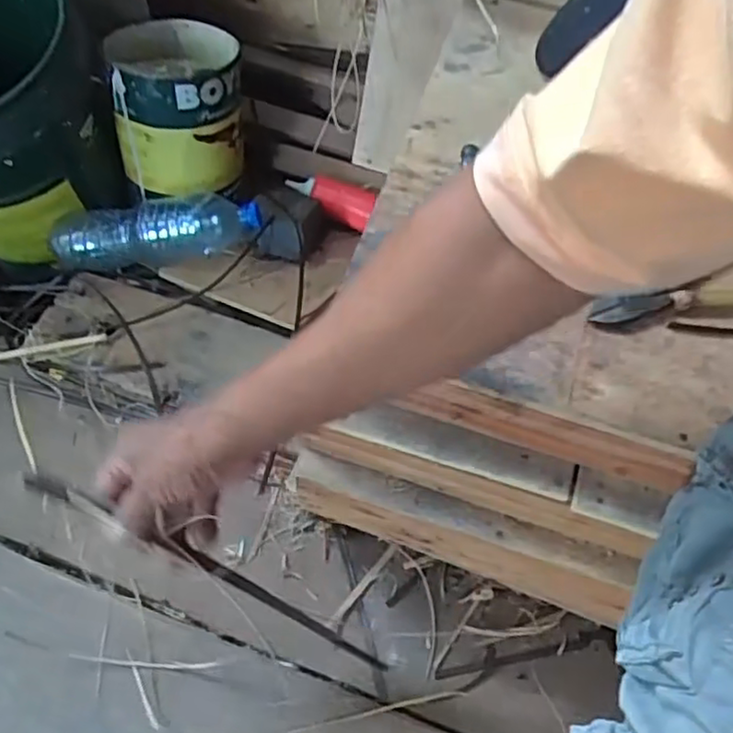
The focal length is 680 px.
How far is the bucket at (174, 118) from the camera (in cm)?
88.4
